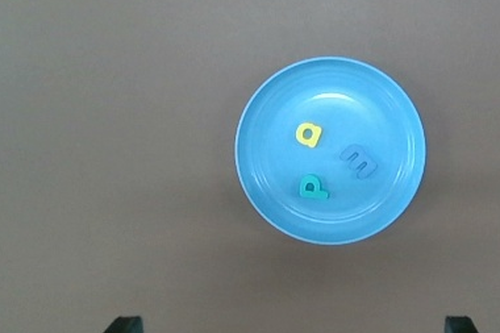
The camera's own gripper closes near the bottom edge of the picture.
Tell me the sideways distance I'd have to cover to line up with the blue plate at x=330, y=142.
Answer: 0.013 m right, roughly.
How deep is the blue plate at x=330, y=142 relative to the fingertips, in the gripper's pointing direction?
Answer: 0.391 m or so.
